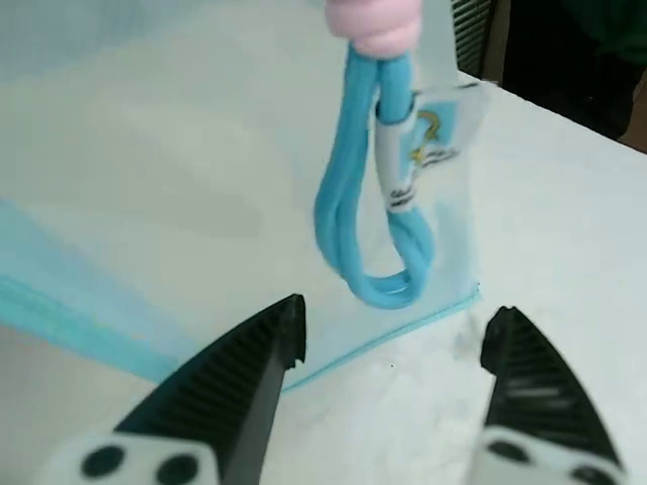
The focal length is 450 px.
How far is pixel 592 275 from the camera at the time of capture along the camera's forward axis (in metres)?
0.301

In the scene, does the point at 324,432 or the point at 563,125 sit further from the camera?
the point at 563,125

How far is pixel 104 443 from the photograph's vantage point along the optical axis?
67 millimetres

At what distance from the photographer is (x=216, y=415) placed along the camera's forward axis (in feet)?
0.266

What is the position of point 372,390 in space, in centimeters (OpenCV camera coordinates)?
(2.2, 8.3, 25.7)

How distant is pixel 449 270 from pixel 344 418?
12.1 cm

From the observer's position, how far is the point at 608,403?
24.8 cm

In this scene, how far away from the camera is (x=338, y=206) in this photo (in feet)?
0.391

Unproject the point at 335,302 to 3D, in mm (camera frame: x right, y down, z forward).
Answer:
(1, 39, 295)

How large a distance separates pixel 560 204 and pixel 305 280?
0.652 ft

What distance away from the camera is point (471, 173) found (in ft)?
1.203

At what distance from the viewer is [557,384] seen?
0.325 feet

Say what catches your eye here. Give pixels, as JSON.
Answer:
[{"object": "pull cord", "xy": [370, 222]}]

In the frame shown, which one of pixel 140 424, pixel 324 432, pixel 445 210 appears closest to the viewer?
pixel 140 424

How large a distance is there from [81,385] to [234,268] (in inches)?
4.44

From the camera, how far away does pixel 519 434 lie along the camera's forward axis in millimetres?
87

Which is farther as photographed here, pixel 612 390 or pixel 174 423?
pixel 612 390

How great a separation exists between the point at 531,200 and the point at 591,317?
0.101 meters
